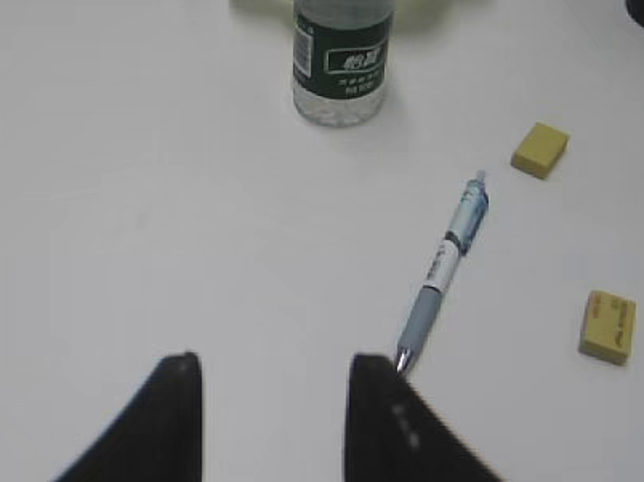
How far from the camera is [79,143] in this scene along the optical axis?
48.4 centimetres

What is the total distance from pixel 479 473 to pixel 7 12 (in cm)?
57.5

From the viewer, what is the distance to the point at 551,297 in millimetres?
426

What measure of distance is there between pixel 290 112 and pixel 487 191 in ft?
0.438

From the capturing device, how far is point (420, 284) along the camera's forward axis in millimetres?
427

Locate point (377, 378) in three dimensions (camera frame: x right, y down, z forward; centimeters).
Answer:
(0.7, 1.9, 10.9)

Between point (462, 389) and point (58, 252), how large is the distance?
22.7cm

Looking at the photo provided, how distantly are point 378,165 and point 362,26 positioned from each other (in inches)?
3.36

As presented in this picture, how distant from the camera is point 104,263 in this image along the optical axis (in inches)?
16.84

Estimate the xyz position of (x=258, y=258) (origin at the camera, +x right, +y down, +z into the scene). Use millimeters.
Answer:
(-35, 10, 433)

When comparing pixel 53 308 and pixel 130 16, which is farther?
pixel 130 16

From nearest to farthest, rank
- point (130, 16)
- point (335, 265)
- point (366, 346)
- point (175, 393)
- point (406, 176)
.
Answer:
point (175, 393) < point (366, 346) < point (335, 265) < point (406, 176) < point (130, 16)

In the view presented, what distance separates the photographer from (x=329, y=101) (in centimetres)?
48.3

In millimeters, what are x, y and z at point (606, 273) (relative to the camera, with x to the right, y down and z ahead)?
(150, 16, 438)

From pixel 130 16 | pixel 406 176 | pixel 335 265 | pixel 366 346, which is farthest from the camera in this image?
pixel 130 16

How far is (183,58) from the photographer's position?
1.769 ft

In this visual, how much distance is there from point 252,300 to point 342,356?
0.056 m

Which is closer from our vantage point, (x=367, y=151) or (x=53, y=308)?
(x=53, y=308)

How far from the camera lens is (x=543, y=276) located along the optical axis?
0.434 meters

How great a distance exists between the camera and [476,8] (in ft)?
1.912

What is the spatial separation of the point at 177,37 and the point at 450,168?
22.0 centimetres

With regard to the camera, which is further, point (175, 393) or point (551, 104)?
point (551, 104)

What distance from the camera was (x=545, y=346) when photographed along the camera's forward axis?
0.407 meters
